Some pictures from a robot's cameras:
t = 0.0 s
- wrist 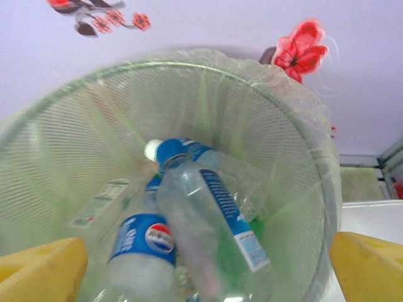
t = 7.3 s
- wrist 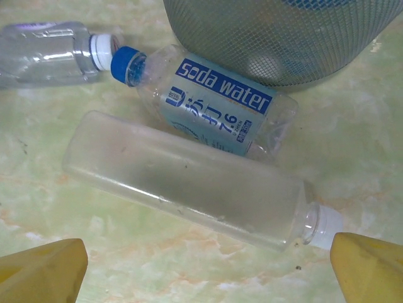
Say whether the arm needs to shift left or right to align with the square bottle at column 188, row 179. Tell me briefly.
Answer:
Left, that's it.
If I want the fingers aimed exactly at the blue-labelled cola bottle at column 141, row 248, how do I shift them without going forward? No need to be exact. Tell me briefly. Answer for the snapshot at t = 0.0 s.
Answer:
5 cm to the left and 8 cm down, then it's aligned.
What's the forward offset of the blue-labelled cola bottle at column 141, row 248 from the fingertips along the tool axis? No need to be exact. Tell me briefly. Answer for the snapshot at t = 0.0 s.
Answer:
7 cm from the fingertips.
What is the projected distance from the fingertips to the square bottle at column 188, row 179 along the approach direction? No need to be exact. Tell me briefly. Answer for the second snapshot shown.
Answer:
Approx. 7 cm.
